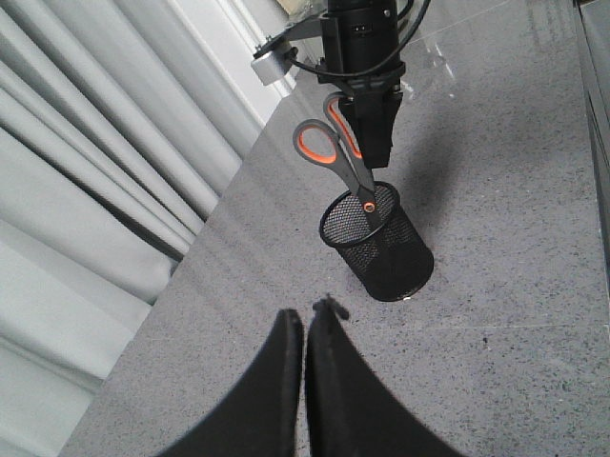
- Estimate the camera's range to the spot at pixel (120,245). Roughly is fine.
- 0.77 m
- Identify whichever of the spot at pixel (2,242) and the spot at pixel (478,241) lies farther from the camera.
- the spot at pixel (2,242)
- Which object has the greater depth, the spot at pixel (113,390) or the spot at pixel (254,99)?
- the spot at pixel (254,99)
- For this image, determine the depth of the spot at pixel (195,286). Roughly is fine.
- 0.73 m
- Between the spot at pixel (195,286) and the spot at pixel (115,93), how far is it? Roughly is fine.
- 0.35 m
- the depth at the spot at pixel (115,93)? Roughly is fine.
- 0.79 m
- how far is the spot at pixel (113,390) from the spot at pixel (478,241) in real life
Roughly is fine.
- 0.52 m
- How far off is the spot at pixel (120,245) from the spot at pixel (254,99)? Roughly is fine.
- 0.46 m
